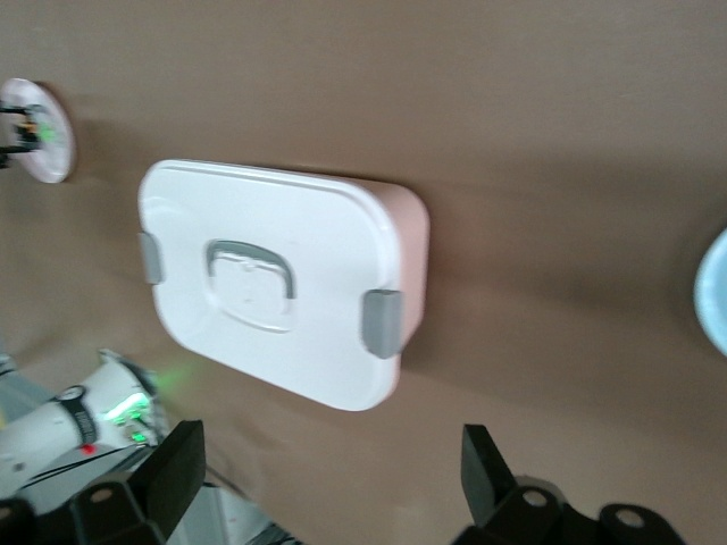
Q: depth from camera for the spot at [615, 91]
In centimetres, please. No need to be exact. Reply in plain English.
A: The camera is 38 cm from the spot at [615, 91].
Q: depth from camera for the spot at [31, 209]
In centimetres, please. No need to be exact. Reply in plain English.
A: It's about 96 cm away.
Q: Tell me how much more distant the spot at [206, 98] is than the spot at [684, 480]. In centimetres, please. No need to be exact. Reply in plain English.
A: Roughly 14 cm farther from the camera.
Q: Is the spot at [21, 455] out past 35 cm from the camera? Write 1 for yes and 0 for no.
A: 1
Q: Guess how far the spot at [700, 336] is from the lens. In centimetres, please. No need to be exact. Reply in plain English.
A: Roughly 41 cm from the viewpoint.
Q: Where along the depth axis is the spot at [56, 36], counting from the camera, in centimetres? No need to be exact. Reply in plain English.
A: Roughly 72 cm.
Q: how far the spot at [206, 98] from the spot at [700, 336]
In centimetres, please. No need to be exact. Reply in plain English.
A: Around 65 cm.
